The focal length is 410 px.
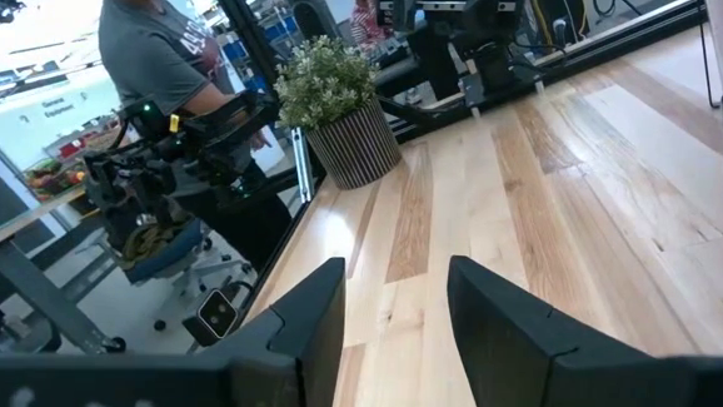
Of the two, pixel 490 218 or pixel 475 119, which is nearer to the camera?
pixel 490 218

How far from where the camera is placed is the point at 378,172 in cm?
66.2

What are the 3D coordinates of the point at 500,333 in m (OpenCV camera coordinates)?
(0.026, 0.024, 0.074)

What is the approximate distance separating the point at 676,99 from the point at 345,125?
415mm

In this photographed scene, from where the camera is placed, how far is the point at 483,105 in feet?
2.279

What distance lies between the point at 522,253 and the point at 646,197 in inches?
4.29

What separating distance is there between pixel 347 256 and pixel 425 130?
348mm

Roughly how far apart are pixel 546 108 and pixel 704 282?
0.387m

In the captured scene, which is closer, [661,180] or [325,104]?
[661,180]

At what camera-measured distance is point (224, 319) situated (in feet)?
1.502

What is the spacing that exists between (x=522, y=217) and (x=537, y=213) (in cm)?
1.4

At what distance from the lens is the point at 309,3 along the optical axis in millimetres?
2064

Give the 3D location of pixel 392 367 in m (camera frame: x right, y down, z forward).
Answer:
(0.023, 0.123, 0.303)

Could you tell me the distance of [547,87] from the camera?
653 mm

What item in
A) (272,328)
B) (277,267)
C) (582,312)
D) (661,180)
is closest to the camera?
(272,328)

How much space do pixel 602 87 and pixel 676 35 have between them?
0.153 m

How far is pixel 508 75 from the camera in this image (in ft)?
2.262

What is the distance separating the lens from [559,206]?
0.376m

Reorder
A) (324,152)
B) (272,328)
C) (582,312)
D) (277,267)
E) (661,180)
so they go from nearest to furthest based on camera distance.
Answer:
(272,328), (582,312), (661,180), (277,267), (324,152)

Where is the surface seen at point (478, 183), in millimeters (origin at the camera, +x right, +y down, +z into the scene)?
(139, -24, 483)

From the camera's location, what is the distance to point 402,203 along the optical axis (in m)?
0.530

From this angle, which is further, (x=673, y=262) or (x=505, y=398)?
(x=673, y=262)

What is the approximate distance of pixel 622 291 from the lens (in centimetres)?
26.7
